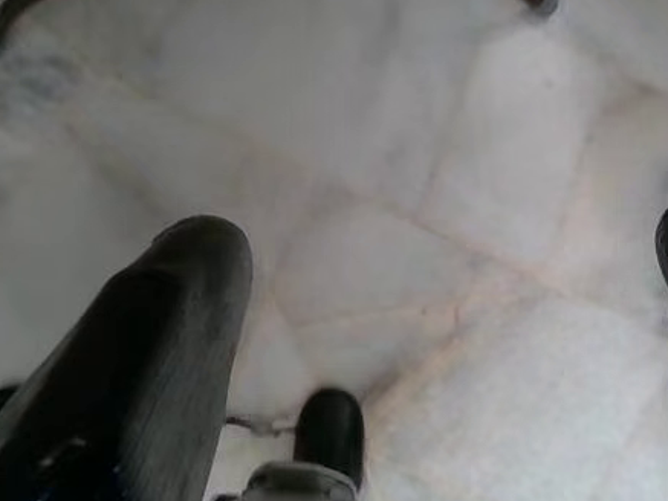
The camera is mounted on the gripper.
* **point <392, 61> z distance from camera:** 26 inches.
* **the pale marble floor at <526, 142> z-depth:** 26 inches.
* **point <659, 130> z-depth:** 25 inches.
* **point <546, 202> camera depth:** 25 inches.
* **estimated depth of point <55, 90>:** 27 inches.
